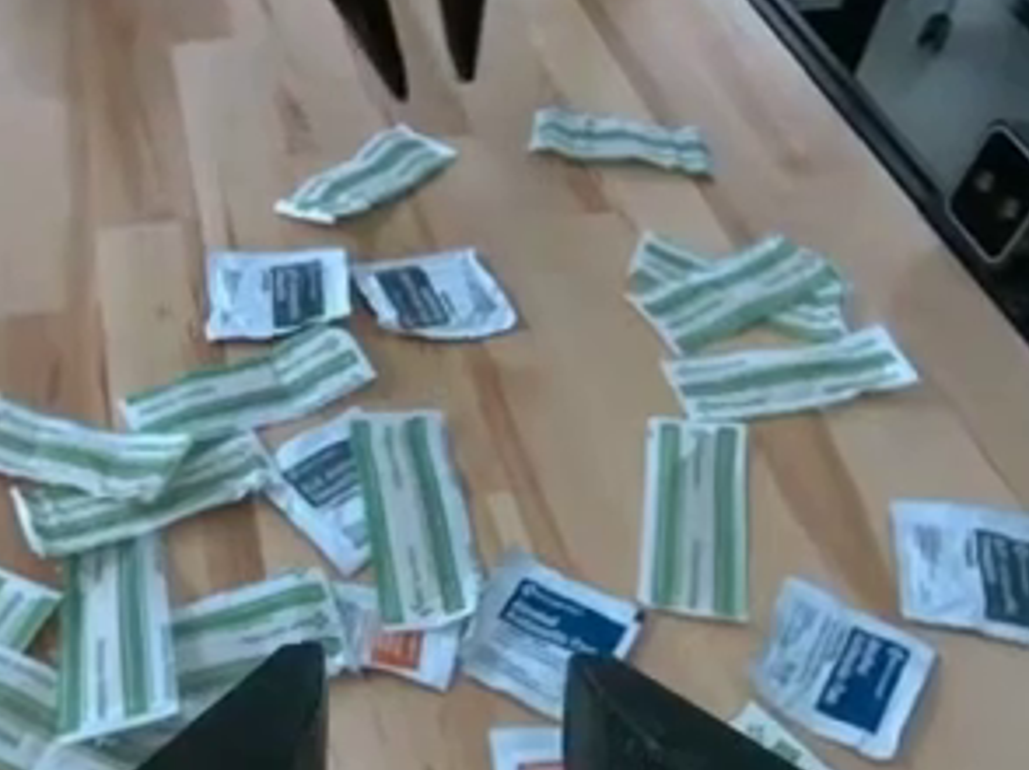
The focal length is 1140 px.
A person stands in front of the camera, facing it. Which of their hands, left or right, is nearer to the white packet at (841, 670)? left
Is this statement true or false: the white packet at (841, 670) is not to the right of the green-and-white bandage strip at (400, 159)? false
